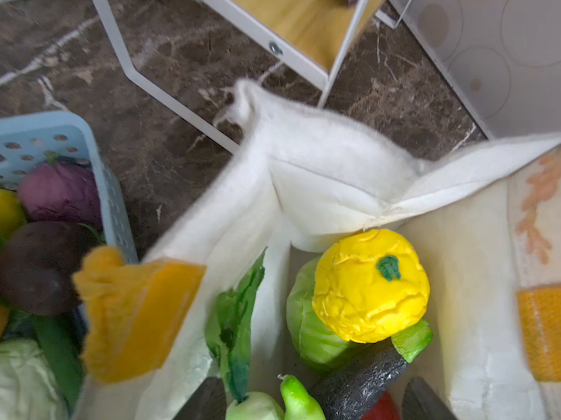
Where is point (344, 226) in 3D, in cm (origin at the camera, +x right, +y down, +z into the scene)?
(3.9, 1.0, 16.9)

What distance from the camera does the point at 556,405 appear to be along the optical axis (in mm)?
110

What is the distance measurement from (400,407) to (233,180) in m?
0.233

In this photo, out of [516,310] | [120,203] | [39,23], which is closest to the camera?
[516,310]

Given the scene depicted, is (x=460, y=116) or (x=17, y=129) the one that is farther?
(x=460, y=116)

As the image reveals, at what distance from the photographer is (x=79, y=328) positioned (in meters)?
0.251

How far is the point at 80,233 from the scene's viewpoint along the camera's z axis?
0.226 metres

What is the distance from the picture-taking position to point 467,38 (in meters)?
0.420

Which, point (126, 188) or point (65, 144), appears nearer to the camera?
point (65, 144)

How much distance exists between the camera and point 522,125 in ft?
1.322

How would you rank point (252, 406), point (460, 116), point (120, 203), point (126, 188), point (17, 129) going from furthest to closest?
point (460, 116) > point (126, 188) > point (120, 203) > point (17, 129) > point (252, 406)

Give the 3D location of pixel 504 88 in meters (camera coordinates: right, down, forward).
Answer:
(0.328, -0.167, 0.403)

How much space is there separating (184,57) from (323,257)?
29.4cm

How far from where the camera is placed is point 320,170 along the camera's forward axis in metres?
0.117

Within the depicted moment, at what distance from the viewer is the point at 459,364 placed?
0.147 m

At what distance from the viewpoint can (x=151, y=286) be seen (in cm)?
9.3

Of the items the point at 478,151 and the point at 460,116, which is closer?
the point at 478,151

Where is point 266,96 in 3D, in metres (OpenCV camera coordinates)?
(-0.004, -0.034, 0.098)

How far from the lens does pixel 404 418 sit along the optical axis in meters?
0.087

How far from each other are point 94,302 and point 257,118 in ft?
0.229

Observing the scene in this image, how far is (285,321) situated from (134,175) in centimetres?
20.2

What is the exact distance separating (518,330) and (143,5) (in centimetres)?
45.6

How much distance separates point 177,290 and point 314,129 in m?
0.071
